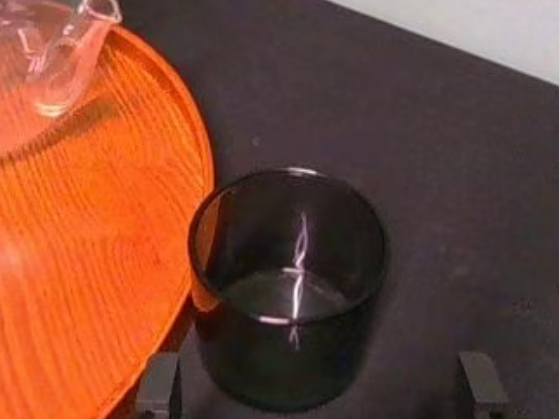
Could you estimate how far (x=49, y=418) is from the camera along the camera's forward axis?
0.238 m

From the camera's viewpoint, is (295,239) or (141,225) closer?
(295,239)

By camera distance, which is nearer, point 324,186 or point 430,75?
point 324,186

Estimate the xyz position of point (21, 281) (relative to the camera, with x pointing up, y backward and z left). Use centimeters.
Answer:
(-2.9, -27.7, 10.3)

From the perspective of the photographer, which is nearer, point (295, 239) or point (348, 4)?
point (295, 239)

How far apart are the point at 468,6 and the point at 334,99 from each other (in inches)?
3.99

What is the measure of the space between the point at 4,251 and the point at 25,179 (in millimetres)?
42

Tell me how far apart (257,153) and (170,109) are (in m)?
0.052

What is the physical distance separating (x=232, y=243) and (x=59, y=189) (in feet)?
0.326

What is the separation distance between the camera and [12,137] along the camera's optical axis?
0.301 metres

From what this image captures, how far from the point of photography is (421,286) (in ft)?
0.935

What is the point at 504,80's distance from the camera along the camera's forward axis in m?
0.384

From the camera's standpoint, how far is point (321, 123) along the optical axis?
35.3cm

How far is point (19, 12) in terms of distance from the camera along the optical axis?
0.281 metres

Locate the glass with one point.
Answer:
(288, 290)

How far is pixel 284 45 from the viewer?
1.318 feet

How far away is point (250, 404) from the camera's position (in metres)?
0.246

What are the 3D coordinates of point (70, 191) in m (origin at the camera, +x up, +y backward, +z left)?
(0.009, -0.311, 0.095)
